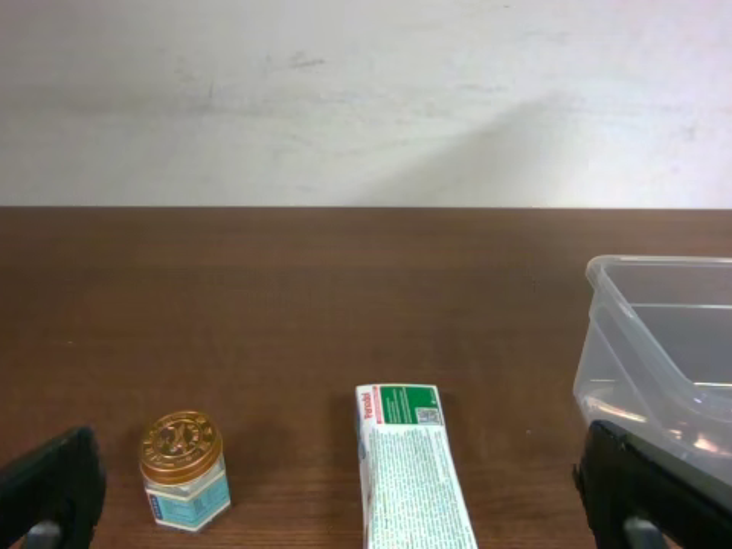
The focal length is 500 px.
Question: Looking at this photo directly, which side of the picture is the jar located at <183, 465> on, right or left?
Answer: left

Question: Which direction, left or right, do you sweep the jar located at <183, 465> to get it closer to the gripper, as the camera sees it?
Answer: right

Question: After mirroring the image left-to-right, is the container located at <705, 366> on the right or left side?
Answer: left

